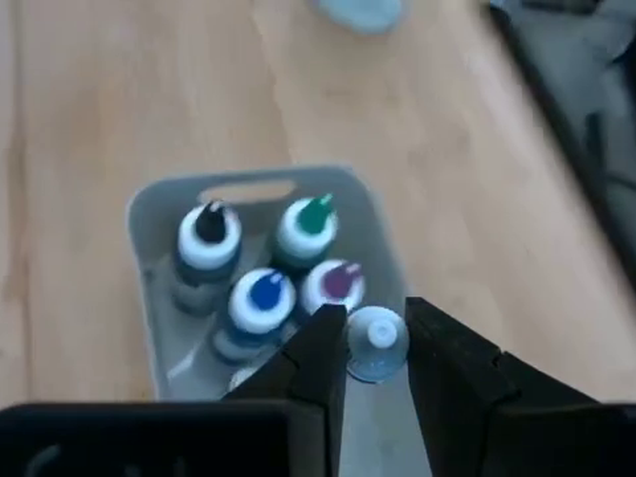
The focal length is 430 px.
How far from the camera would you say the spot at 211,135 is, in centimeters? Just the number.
34.2
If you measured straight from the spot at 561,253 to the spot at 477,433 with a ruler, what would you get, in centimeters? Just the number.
39.1
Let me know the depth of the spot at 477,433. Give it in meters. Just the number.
0.063
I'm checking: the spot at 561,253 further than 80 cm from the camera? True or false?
false
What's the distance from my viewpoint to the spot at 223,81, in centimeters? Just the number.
36.7
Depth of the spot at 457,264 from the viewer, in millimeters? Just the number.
357
